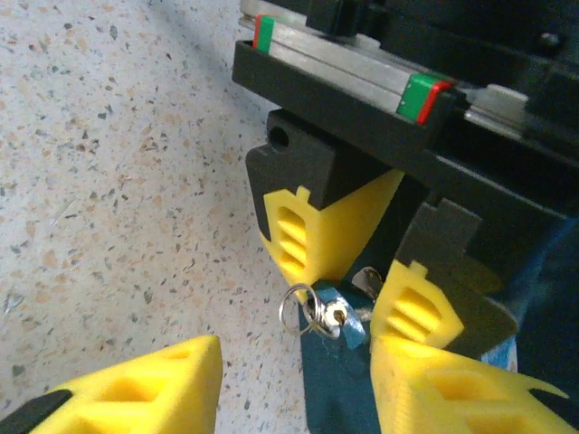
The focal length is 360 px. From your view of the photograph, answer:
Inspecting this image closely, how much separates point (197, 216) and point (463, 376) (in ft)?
0.35

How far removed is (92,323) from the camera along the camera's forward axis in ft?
0.36

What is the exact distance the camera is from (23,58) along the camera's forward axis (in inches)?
3.90

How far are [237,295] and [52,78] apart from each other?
0.10m

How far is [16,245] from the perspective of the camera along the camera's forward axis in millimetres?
96

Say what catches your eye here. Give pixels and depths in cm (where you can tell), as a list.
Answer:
- padlock [346, 328]: 11.4 cm
- small wire ring [294, 312]

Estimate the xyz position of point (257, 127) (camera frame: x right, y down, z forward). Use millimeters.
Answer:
(-16, -44, 167)

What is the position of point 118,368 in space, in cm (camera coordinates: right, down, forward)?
(-3.6, 3.0, 7.2)

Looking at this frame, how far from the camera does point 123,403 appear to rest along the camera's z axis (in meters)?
0.06

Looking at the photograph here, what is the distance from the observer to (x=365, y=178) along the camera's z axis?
9.2 centimetres

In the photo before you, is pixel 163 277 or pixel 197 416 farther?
pixel 163 277

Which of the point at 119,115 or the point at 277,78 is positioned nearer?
the point at 277,78

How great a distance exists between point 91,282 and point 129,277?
0.01m

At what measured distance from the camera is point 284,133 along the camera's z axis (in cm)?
8.6

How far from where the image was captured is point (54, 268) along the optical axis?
0.338 feet

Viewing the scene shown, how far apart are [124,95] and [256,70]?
67mm

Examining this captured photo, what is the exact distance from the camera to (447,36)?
56 millimetres

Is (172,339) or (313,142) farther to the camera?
(172,339)
